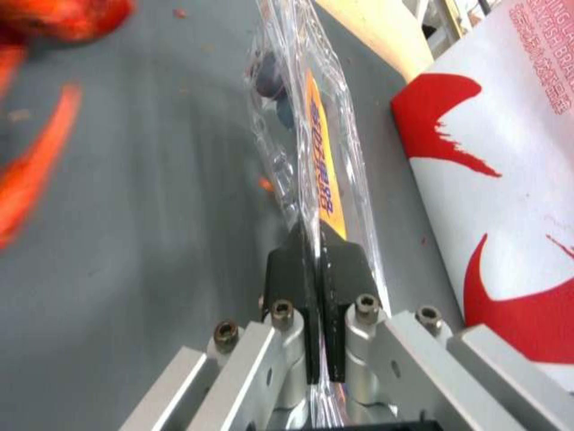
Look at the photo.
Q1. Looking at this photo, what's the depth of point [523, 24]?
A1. The camera is 28.7cm from point [523, 24].

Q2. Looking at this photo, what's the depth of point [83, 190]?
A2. The camera is 12.7cm from point [83, 190].

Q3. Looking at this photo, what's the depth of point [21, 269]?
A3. The camera is 10.6cm from point [21, 269].

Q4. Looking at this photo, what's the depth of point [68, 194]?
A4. The camera is 12.2cm from point [68, 194].

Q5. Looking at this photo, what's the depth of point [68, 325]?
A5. The camera is 11.0cm from point [68, 325].

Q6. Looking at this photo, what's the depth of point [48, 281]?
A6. The camera is 11.0cm from point [48, 281].

